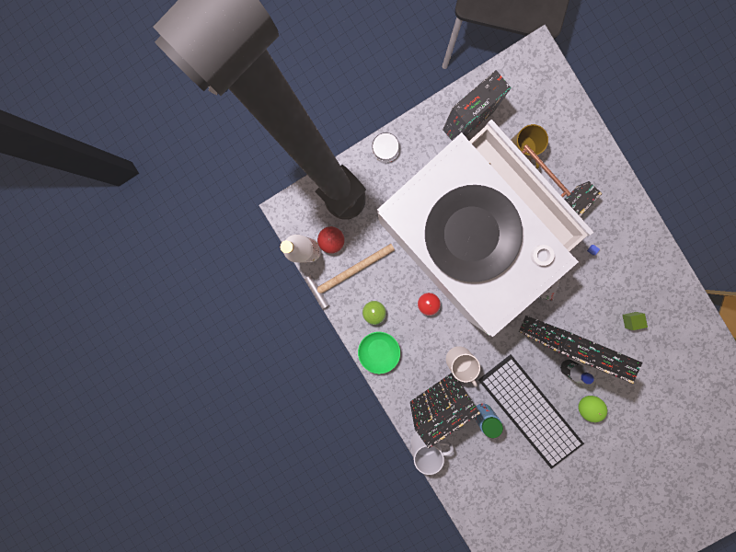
camera-nearest of the box at (x=477, y=106) and the bowl at (x=378, y=352):
The box.
depth reading for the can at (x=385, y=147):
4 ft.
distance between pixel (x=315, y=503) and the can at (x=385, y=147):
6 ft.
